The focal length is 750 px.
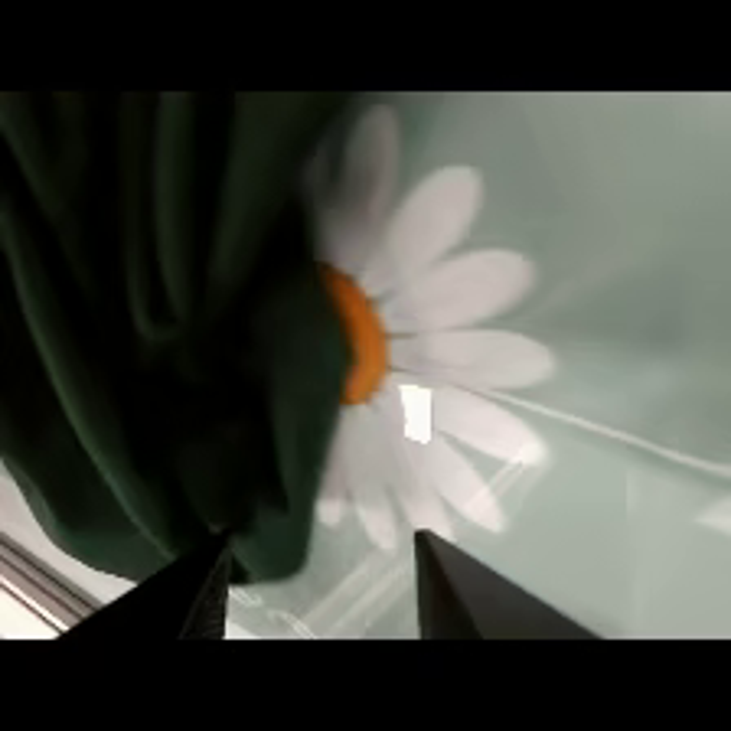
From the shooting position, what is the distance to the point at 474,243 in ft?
0.55

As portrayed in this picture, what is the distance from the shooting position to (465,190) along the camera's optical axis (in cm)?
16.3

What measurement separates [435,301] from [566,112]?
0.05 m

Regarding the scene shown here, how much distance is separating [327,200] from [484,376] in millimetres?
59

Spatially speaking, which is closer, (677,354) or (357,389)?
(677,354)

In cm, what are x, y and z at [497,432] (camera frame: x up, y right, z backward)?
(-0.7, 4.6, -18.9)

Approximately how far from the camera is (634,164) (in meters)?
0.14

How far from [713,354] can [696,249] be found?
2.1 centimetres

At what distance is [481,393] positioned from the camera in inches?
7.36

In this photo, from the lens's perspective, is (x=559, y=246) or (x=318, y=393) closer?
(x=559, y=246)

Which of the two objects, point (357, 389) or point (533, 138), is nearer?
point (533, 138)

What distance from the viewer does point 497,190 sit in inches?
6.19

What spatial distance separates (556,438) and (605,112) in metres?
0.07

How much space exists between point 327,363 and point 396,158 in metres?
0.06

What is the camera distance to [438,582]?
0.559 ft

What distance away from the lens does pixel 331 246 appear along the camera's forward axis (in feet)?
0.64

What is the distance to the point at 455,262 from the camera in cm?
17.3

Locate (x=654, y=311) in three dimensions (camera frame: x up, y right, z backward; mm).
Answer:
(19, 67, -150)

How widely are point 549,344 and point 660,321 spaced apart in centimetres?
2.5

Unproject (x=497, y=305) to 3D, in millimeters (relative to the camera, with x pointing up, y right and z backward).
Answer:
(23, 41, -172)

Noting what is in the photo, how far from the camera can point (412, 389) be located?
0.20 m
